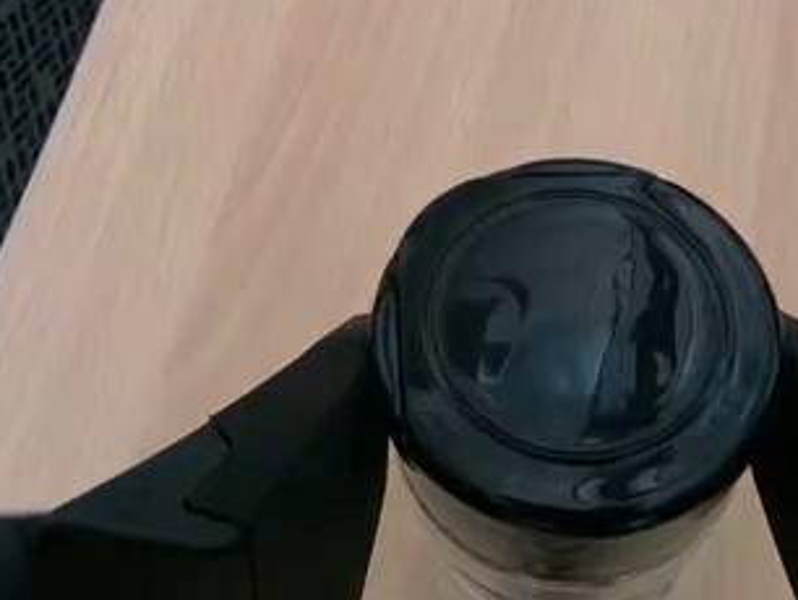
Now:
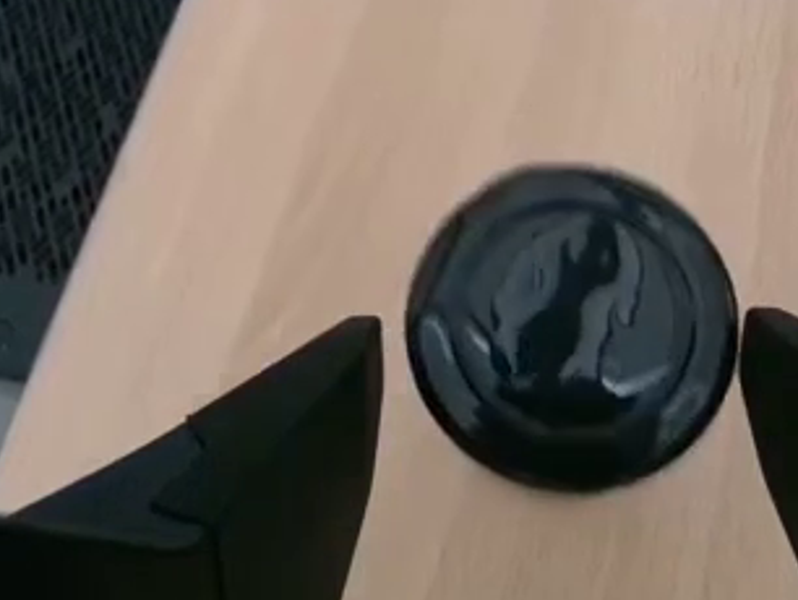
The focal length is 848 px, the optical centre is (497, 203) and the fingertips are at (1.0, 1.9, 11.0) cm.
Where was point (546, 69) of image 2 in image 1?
[518, 39]
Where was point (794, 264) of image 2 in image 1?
[796, 255]
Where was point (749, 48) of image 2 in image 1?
[745, 15]
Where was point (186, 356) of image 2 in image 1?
[125, 344]
